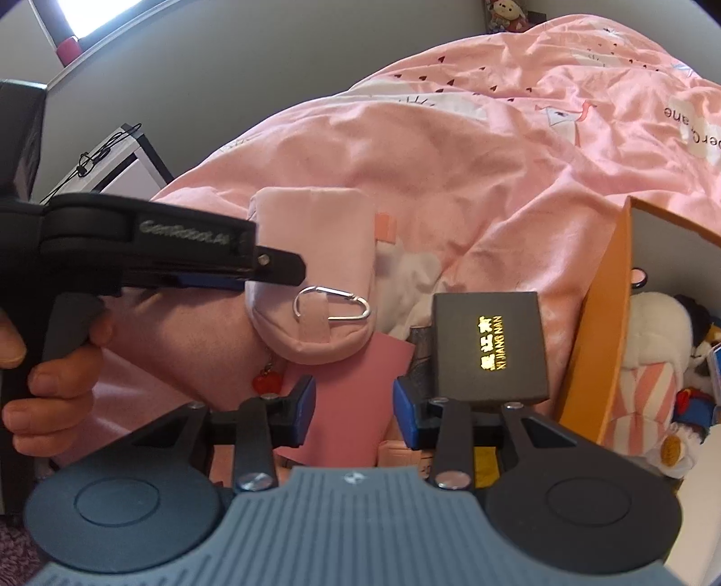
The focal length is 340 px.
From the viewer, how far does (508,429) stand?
7.6 centimetres

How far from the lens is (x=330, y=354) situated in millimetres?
198

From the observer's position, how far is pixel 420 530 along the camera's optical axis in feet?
0.143

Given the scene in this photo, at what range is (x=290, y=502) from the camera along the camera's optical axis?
0.166 feet

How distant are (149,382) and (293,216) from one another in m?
0.147

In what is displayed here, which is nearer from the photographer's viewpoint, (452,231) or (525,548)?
(525,548)

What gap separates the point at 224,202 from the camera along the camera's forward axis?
246mm

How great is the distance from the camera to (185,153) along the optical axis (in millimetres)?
1139

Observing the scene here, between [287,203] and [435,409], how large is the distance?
0.170m

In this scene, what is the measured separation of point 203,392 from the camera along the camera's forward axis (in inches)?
8.32

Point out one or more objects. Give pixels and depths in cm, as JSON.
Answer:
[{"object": "red charm", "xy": [266, 383], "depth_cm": 22.3}, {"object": "silver carabiner", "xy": [331, 304], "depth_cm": 20.2}, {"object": "flat pink card", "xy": [356, 360], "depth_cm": 21.7}, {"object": "orange-walled box", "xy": [604, 315], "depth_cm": 15.6}, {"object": "white shelf", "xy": [113, 162], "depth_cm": 50.3}]

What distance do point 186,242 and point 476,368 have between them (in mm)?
170

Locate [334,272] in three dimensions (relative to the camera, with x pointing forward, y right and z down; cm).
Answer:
(20.8, -1.4, -1.8)

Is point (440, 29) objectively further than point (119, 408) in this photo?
Yes

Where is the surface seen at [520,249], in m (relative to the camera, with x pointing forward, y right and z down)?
(0.255, 0.136, -0.043)

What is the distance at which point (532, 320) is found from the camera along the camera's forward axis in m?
0.201

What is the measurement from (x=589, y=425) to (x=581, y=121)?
0.434 m

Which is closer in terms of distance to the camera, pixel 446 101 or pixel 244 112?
pixel 446 101
